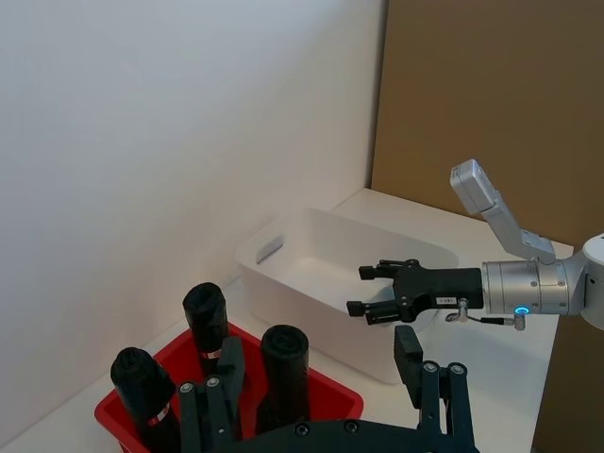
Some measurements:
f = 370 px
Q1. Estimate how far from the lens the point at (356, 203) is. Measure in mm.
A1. The depth is 946 mm.

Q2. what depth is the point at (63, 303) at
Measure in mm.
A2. It's 434 mm away.

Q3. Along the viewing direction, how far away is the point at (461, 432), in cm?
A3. That's 12.6 cm.

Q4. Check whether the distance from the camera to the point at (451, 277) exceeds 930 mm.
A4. No

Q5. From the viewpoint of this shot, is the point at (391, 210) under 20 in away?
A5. No

